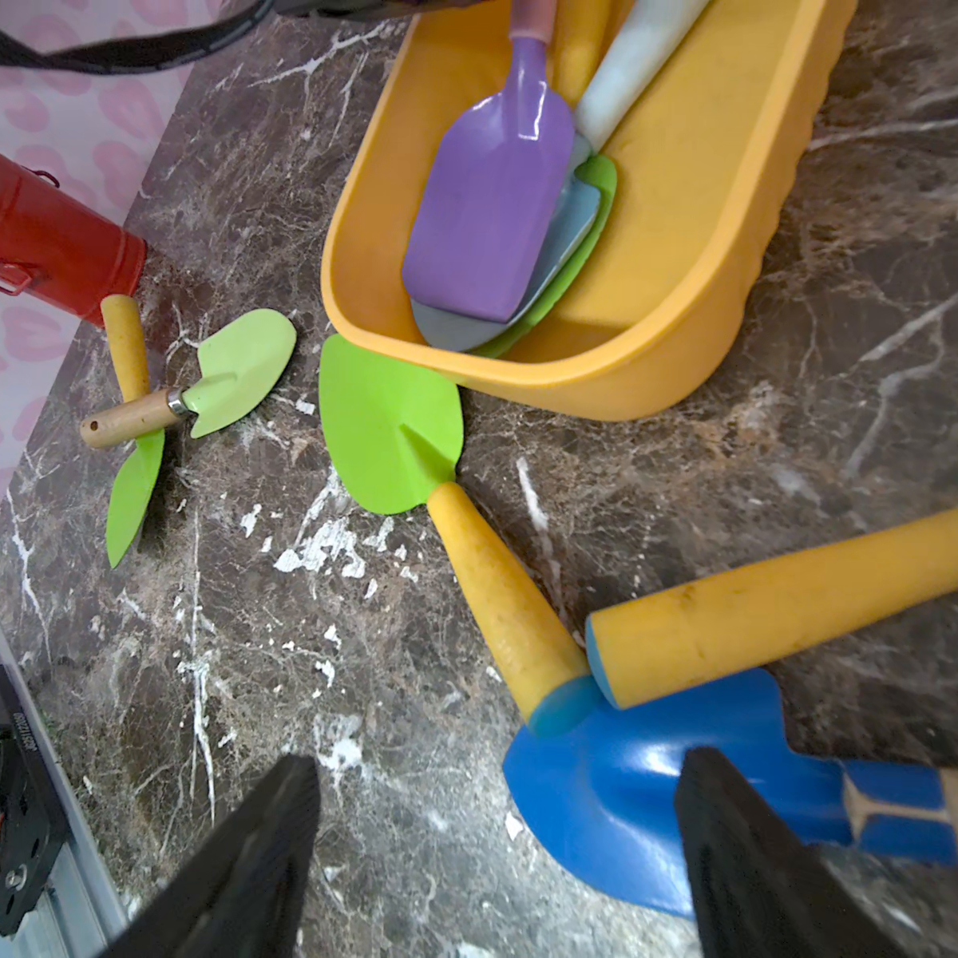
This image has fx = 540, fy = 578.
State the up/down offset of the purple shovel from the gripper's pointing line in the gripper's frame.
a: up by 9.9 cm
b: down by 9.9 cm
a
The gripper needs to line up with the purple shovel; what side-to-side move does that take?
right by 0.4 cm
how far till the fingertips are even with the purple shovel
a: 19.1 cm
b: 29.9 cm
a
